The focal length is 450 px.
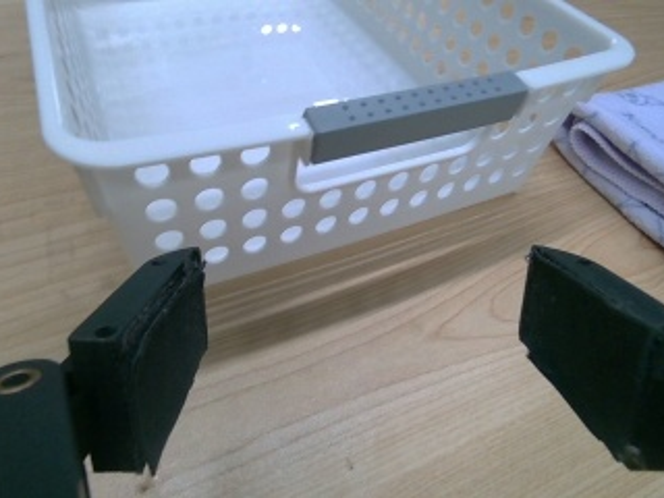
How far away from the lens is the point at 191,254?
0.093 meters

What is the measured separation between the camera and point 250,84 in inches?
10.96

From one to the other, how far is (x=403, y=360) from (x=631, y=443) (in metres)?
0.106

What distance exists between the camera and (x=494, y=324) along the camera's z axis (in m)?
0.189

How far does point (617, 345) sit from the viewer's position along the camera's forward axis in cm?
7.3

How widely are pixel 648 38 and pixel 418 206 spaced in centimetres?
33.5

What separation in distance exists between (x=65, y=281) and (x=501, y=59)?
0.230m

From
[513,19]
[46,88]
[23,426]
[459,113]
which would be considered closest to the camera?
[23,426]

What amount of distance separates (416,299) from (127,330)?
5.65 inches

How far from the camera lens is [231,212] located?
151 mm

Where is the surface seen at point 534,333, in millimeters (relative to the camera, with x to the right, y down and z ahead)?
(42, 18, 95)

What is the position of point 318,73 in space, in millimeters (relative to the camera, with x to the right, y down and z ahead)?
(-9, -114, 293)

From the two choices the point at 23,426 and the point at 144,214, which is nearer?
the point at 23,426

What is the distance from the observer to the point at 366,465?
14.8 centimetres

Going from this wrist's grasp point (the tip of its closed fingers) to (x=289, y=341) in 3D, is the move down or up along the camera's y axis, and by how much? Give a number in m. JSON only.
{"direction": "down", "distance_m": 0.028}

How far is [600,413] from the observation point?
77mm

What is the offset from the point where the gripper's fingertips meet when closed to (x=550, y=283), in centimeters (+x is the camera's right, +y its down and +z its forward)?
(3.7, -0.1, -2.4)

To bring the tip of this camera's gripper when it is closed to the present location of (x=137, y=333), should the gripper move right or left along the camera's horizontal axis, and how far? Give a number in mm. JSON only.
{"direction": "left", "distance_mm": 36}

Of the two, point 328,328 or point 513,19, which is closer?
point 328,328

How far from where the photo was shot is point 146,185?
127mm

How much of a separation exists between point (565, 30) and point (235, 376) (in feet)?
0.656

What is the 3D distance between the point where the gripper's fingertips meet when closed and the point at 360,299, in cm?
7.7

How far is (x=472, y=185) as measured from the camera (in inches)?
8.37

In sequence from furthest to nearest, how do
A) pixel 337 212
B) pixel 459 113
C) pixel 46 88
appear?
pixel 337 212
pixel 459 113
pixel 46 88

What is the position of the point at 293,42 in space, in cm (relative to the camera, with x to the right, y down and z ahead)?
(-2.7, -14.5, 31.5)

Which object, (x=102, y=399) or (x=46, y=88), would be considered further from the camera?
(x=46, y=88)

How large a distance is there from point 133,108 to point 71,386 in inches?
8.79
